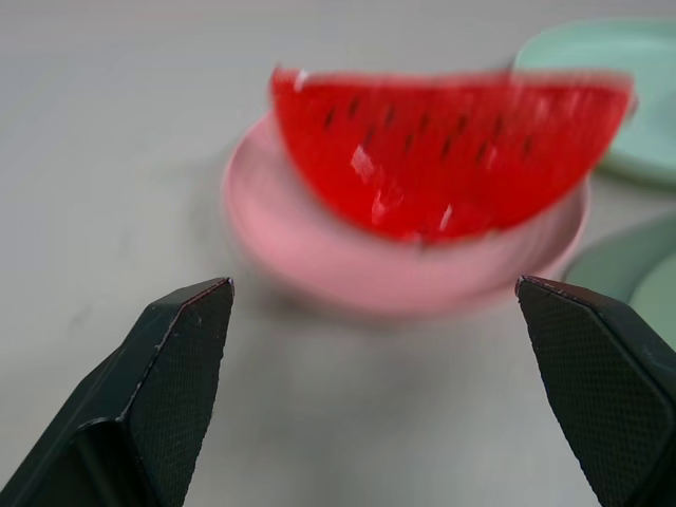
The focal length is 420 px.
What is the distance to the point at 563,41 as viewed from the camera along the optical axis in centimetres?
33.9

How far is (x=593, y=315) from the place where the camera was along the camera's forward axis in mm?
73

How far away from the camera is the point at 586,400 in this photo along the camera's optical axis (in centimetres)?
7.4

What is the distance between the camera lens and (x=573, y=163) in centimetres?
19.5

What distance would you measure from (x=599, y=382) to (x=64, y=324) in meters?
0.229

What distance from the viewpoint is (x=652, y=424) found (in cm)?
5.9

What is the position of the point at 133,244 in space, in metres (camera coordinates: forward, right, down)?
(0.239, -0.118, -0.006)

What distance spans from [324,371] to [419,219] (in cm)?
9.7

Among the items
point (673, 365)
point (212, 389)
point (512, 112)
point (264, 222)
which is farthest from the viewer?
point (264, 222)

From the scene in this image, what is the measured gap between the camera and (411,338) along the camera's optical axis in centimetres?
18.8

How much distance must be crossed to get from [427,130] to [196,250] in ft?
0.458

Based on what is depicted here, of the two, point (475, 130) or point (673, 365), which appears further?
point (475, 130)

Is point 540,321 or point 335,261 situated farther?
point 335,261

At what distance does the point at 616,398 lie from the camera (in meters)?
0.066

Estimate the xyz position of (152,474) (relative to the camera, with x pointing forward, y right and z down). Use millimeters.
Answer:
(61, -28, 33)

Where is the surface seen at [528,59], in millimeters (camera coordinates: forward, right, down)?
(325, 150, -154)

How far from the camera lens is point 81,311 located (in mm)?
212

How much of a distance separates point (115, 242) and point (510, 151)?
22.1 cm

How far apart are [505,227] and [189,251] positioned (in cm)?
17.3

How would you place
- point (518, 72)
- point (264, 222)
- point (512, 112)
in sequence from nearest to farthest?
point (512, 112)
point (264, 222)
point (518, 72)

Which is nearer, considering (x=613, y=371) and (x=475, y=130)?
(x=613, y=371)

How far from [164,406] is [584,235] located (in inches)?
9.20

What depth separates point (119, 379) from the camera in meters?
0.060
